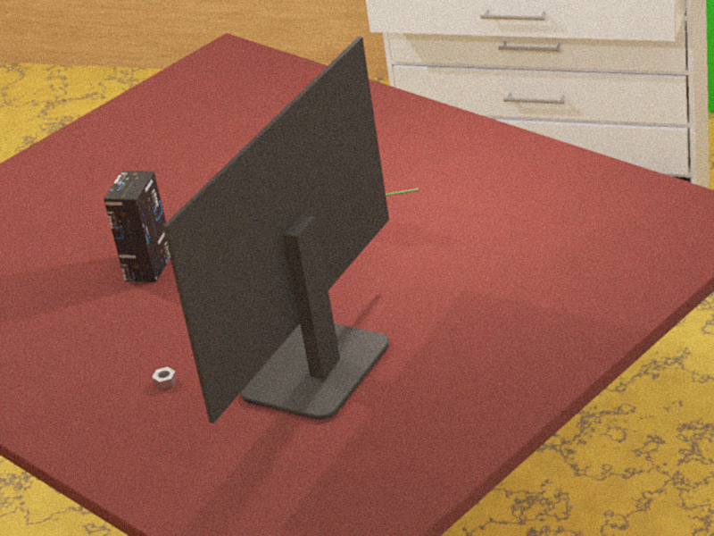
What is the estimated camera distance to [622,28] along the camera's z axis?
4009mm

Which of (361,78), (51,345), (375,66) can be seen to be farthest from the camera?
(375,66)

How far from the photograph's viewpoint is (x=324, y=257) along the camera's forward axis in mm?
2622

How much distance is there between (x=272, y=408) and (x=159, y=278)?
454mm

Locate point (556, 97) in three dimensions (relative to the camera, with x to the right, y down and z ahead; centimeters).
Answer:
(51.3, -43.7, 432.2)

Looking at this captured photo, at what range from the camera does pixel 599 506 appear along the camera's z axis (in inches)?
142.15

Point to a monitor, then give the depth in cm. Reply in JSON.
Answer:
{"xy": [285, 252], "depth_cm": 251.2}

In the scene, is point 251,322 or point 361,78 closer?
point 251,322

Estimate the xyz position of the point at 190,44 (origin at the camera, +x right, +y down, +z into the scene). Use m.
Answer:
(-0.545, -0.732, 5.499)

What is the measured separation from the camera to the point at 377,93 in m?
3.395

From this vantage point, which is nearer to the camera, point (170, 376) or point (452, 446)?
point (452, 446)

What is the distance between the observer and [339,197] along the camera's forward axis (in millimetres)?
2632

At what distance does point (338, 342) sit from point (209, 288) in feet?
1.358

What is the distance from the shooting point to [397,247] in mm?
2928

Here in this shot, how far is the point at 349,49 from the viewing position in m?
2.577

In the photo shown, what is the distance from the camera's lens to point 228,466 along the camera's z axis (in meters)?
2.507

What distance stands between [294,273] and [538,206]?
0.619m

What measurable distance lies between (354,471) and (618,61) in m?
2.033
